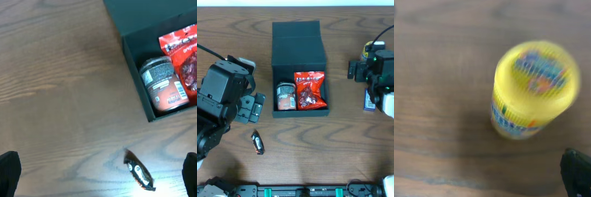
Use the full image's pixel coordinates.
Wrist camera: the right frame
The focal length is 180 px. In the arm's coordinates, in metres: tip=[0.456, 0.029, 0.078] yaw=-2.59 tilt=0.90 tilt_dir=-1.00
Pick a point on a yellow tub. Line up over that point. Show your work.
Yellow tub: pixel (534, 87)
Going straight down, the gripper lands at: (476, 175)
Offset right in the image: about 0.039 m
Offset up in the image: about 0.044 m
Image right, in the arm's axes = (cos(yaw), sin(yaw)) = (cos(-2.59), sin(-2.59)) = (-0.852, -0.524)
Image up, in the arm's axes = (-sin(yaw), cos(yaw)) = (0.524, -0.852)
Move = offset right * image right + offset up * image up = 0.039 * (-0.852, -0.524) + 0.044 * (0.524, -0.852) = (-0.010, -0.058) m
Goal = tip + move = (0.456, 0.029) + (-0.010, -0.058) = (0.446, -0.029) m
Distance to move = sqrt((-0.010)^2 + (-0.058)^2) = 0.059 m
Lined up before moving (within 0.02 m)? 0.059 >= 0.02, so no
